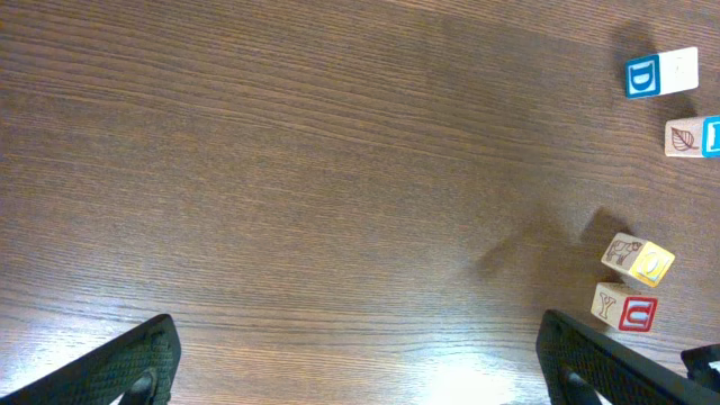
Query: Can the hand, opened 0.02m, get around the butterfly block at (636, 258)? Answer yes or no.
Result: no
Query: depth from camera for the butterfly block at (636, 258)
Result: I'd say 0.289m.
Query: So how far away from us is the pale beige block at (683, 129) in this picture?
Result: 0.290m from the camera.
